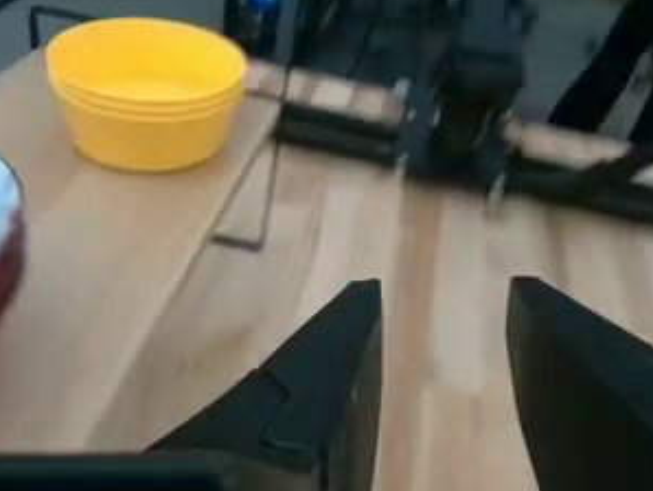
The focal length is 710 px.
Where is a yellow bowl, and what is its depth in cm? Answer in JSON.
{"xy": [145, 62], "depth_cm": 49.5}
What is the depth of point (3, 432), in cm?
27.6
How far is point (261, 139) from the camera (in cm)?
50.7
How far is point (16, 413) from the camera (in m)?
0.285
